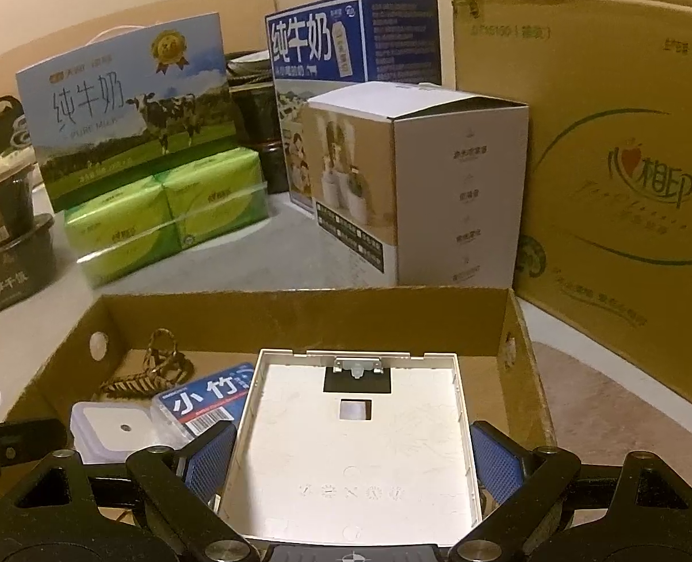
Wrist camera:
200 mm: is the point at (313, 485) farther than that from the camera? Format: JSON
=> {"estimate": false}
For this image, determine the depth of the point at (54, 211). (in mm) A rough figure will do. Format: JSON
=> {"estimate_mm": 460}
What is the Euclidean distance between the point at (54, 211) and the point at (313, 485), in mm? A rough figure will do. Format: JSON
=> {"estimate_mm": 524}
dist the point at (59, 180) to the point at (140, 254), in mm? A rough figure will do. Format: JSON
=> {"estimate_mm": 153}
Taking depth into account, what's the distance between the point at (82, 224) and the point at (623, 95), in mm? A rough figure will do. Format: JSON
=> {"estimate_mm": 534}
